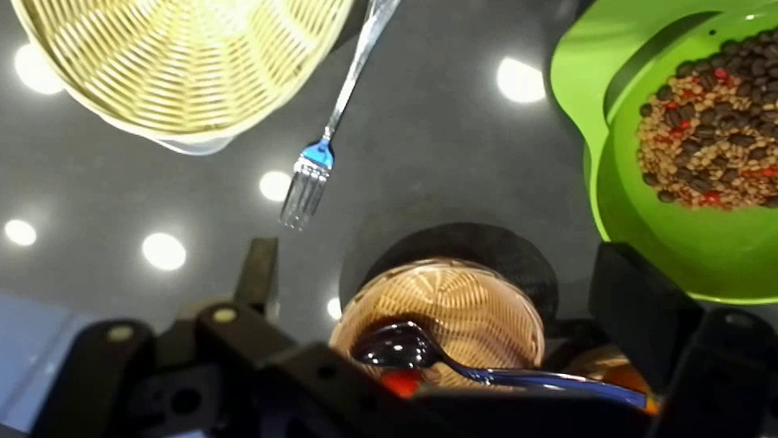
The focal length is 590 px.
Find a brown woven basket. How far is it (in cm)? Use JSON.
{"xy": [448, 291], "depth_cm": 48.3}
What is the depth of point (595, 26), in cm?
28.8
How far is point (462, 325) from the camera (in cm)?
50.2
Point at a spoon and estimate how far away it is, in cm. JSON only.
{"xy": [399, 345], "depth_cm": 48.9}
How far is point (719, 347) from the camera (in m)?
0.10
